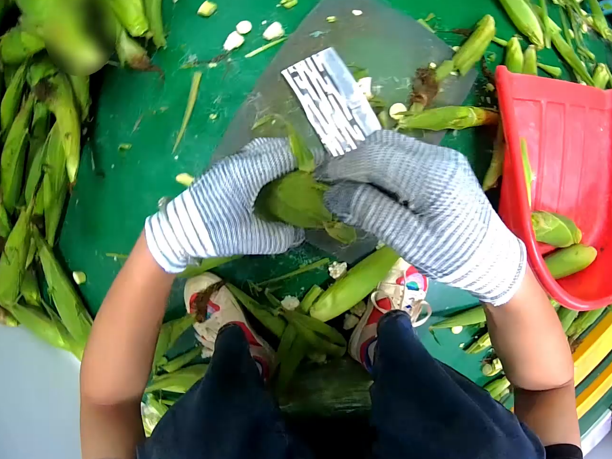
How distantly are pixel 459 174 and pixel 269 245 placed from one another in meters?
0.151

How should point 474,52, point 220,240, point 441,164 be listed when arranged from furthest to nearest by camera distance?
point 474,52
point 220,240
point 441,164

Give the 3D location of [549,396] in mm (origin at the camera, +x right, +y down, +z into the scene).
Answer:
(232, 174, 179)

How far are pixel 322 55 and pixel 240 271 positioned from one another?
0.382 meters

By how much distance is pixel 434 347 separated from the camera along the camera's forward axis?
50.4 centimetres

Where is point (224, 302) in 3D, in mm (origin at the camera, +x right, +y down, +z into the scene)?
(-141, 124, 477)

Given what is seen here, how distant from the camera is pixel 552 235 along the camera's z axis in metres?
0.403

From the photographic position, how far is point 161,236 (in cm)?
20.4

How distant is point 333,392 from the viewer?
44.6cm

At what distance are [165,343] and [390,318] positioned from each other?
1.319ft

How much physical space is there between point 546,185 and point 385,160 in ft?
1.858

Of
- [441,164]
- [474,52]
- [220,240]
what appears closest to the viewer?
[441,164]

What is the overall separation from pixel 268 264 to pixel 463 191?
414mm

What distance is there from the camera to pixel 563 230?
0.404 metres

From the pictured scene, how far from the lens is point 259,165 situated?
0.207 m

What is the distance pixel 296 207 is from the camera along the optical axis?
19.7 cm

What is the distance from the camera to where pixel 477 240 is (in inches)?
5.33

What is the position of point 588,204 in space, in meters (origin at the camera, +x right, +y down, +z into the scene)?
(0.697, -0.054, 0.472)

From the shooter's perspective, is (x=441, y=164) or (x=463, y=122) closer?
(x=441, y=164)

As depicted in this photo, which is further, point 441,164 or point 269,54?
point 269,54

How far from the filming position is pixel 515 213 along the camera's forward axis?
35.4 cm

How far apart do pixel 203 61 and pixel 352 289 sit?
0.447 metres
